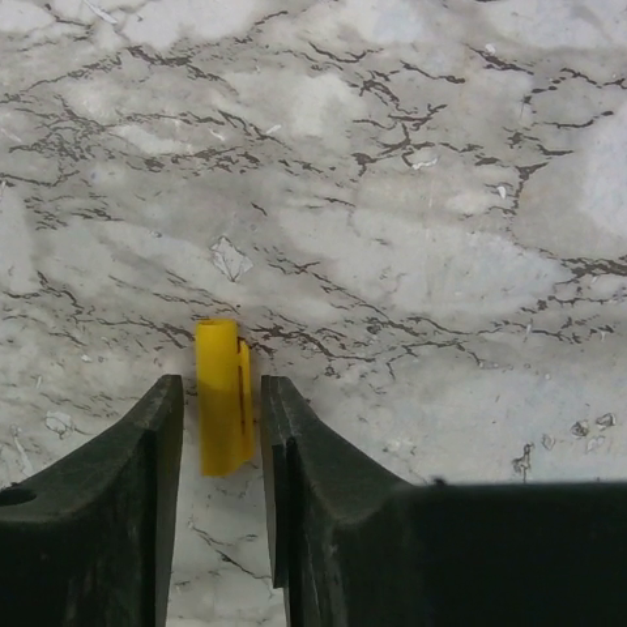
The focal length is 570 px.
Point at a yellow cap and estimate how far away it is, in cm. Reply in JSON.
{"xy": [220, 346], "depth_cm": 14.9}
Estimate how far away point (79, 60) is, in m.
0.145
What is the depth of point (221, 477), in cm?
16.3
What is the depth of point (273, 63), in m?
0.143
